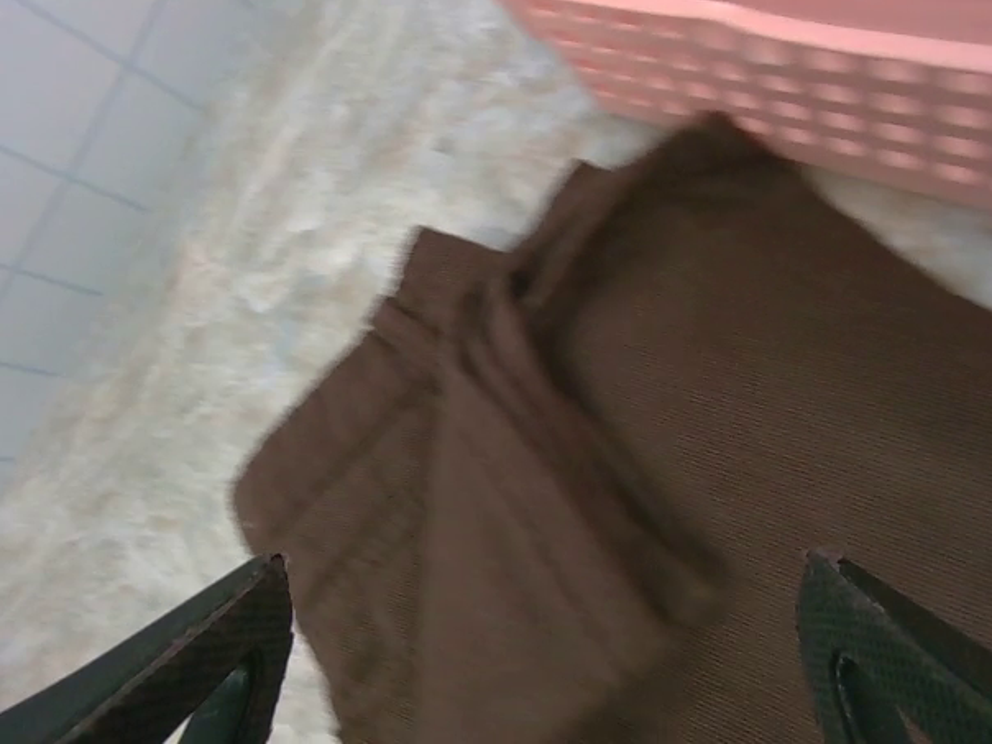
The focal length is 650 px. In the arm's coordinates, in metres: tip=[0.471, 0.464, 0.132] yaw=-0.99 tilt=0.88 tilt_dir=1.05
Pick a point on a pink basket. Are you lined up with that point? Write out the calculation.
Pink basket: at (892, 69)
Spot straight below the gripper: (713, 573)
Error right in the image ≈ 0.061 m
Error up in the image ≈ 0.104 m
Image right, in the arm's axes = (cos(yaw), sin(yaw)) = (cos(-0.99), sin(-0.99)) = (0.549, -0.836)
Image up, in the arm's axes = (-sin(yaw), cos(yaw)) = (0.836, 0.549)
Move = error right × image right + error up × image up = 0.061 × (0.549, -0.836) + 0.104 × (0.836, 0.549) = (0.120, 0.006) m
Target = tip + move = (0.471, 0.464) + (0.120, 0.006) = (0.591, 0.470) m
Length of the move = √(0.120² + 0.006²) = 0.120 m
Lined up (within 0.02 m)? 0.120 ≥ 0.02, so no
